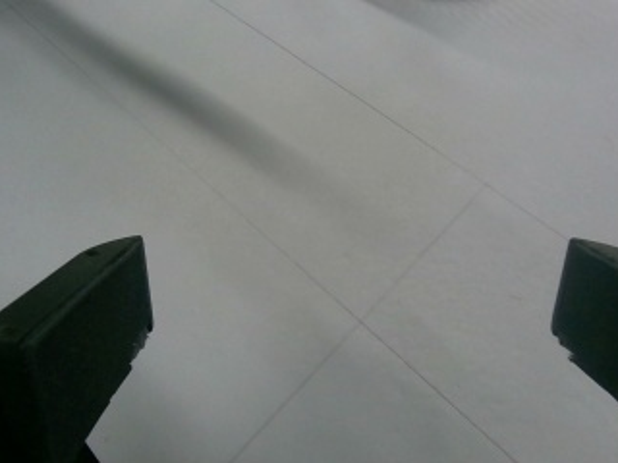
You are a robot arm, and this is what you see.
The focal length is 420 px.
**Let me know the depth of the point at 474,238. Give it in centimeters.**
About 19.2 centimeters.

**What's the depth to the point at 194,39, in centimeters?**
About 25.7 centimeters.

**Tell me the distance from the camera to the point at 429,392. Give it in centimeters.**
About 16.6 centimeters.

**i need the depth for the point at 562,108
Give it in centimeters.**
About 22.1 centimeters.

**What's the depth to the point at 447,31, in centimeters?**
About 24.9 centimeters.

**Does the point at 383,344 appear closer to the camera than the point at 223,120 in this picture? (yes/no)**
Yes.

